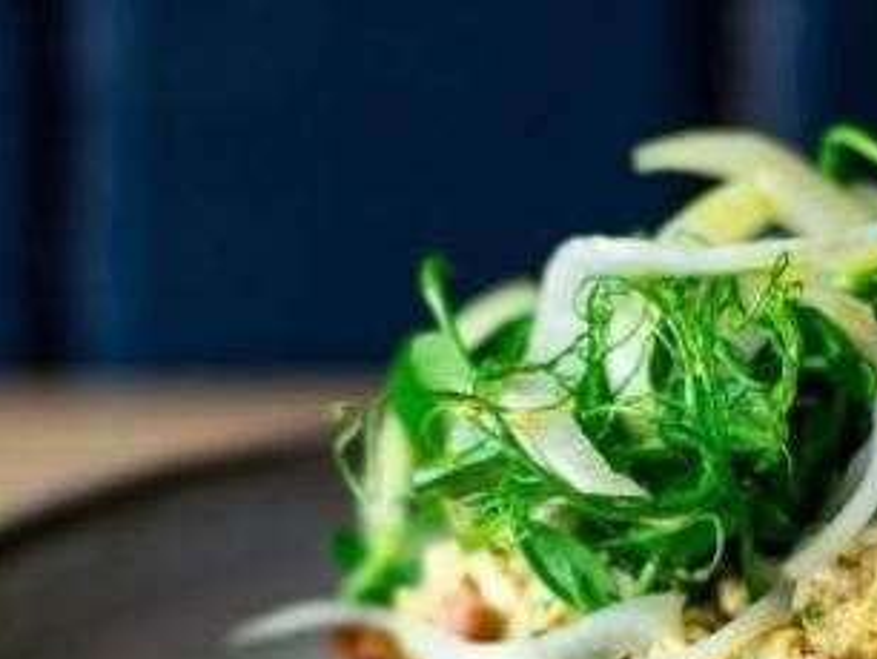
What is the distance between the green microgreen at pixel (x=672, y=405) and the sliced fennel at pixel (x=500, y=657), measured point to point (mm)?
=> Roughly 40mm in a straight line.
